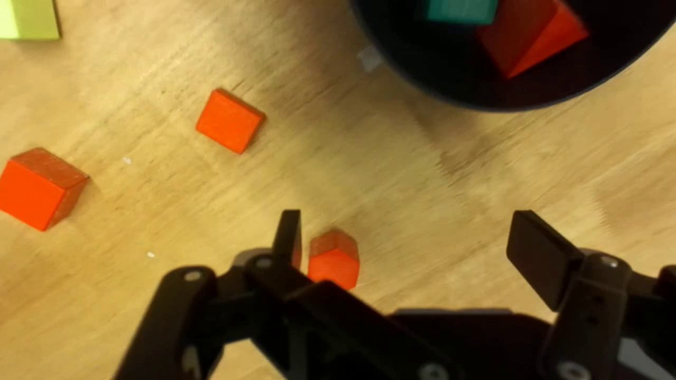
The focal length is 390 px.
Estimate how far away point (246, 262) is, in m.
0.113
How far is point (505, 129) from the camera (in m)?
0.263
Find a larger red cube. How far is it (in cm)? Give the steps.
Pixel: (34, 190)
Edges: (20, 221), (56, 156)
Apparent size = sqrt((56 - 20)**2 + (221 - 156)**2) = 74 px
True size ~ 4.6 cm
Distance = focal length * true size / apparent size = 390 * 4.6 / 74 = 24.2 cm
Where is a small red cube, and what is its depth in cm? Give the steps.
Pixel: (229, 121)
Edges: (204, 106), (255, 136)
Apparent size = sqrt((255 - 204)**2 + (136 - 106)**2) = 59 px
True size ~ 3.5 cm
Distance = focal length * true size / apparent size = 390 * 3.5 / 59 = 23.1 cm
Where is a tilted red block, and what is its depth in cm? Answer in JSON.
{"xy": [525, 39], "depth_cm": 20.5}
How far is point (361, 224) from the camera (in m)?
0.287
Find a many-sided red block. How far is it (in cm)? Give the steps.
Pixel: (334, 269)
Edges: (309, 257), (359, 260)
Apparent size = sqrt((359 - 309)**2 + (260 - 257)**2) = 50 px
True size ~ 3.4 cm
Distance = focal length * true size / apparent size = 390 * 3.4 / 50 = 26.5 cm
